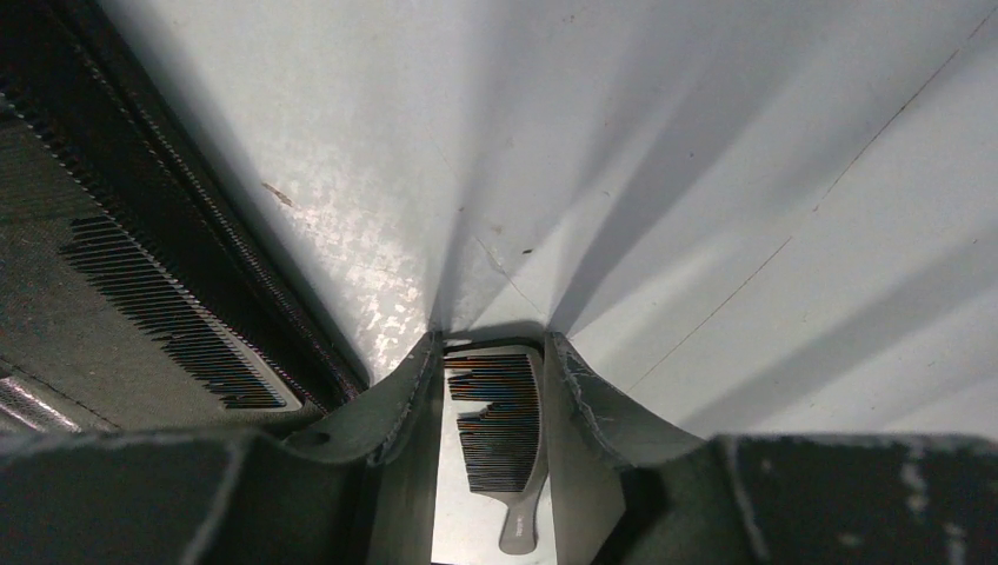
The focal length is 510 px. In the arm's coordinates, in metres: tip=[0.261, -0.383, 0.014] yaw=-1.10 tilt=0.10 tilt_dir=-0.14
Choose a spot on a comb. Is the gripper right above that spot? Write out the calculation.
Comb: at (507, 483)
Where the gripper would land: (496, 340)
Gap right in the image ≈ 0.003 m
Gap up in the image ≈ -0.077 m
Image right, in the arm's axes = (cos(yaw), sin(yaw)) = (cos(-1.10), sin(-1.10)) = (0.454, -0.891)
Image up, in the arm's axes = (-sin(yaw), cos(yaw)) = (0.891, 0.454)
Move = gap right × image right + gap up × image up = 0.003 × (0.454, -0.891) + (-0.077) × (0.891, 0.454) = (-0.067, -0.038) m
Goal = tip + move = (0.261, -0.383) + (-0.067, -0.038) = (0.194, -0.421) m
Distance to move = √((-0.067)² + (-0.038)²) = 0.077 m
Lined up (within 0.02 m)? 0.077 ≥ 0.02, so no
